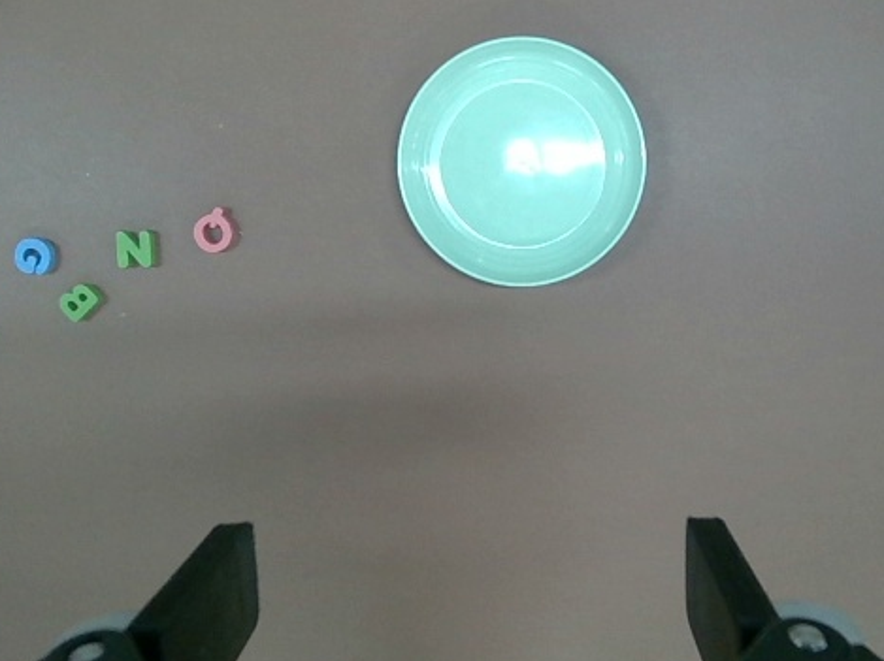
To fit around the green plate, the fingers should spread 20 cm.
